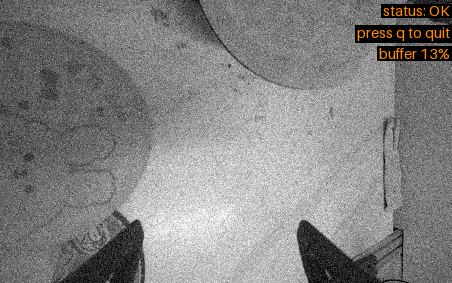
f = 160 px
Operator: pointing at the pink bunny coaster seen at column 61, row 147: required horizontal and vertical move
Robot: left 5.9 inches, then up 0.7 inches
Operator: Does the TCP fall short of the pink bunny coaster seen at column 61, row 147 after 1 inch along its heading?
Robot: yes
